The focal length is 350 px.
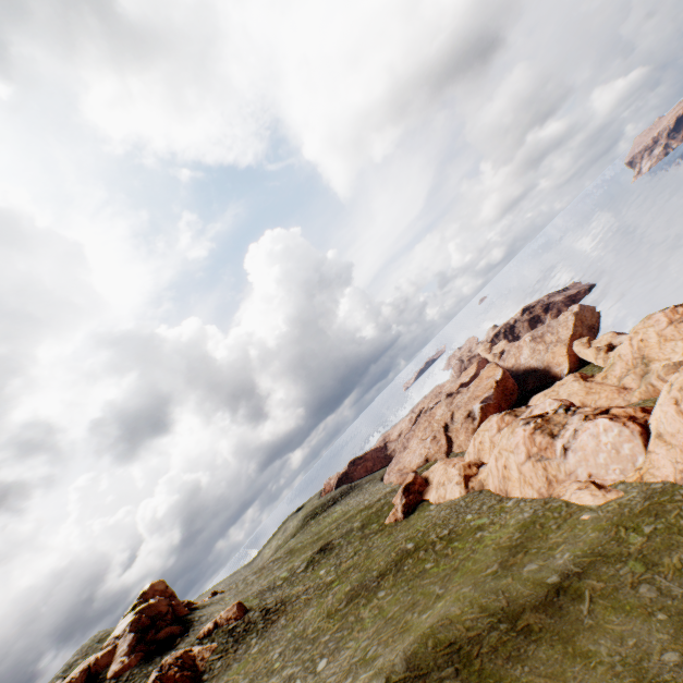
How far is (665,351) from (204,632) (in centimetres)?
6427

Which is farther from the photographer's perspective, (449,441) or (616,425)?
(449,441)

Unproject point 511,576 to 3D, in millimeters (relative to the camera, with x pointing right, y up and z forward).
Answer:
(10625, -14716, 21828)

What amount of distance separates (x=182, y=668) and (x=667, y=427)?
48.2 meters

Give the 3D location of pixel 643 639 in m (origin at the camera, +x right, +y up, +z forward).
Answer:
(11.88, -11.76, 13.76)

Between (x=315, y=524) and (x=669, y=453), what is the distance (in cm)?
6888

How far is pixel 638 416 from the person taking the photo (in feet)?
100

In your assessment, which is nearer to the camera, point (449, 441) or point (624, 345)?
point (624, 345)

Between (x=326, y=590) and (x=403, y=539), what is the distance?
10.3m

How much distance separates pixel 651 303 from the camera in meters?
72.7

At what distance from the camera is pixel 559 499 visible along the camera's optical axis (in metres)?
30.5

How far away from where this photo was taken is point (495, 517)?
3414 cm

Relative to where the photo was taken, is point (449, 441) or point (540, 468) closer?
point (540, 468)

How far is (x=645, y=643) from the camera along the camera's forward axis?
44.6 feet

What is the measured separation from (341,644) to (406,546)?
13.1 metres

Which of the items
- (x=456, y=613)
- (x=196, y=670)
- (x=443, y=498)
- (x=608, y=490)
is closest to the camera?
(x=456, y=613)

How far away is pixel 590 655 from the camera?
1423cm

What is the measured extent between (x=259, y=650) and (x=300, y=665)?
30.4ft

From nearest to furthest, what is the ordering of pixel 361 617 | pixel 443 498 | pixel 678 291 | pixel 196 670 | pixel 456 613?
pixel 456 613, pixel 361 617, pixel 196 670, pixel 443 498, pixel 678 291

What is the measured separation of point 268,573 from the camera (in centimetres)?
5781

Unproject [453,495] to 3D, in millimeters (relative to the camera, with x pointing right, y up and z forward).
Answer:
(14998, -20542, 46587)

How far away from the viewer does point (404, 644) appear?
65.1 feet

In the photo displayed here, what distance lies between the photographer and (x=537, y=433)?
1380 inches
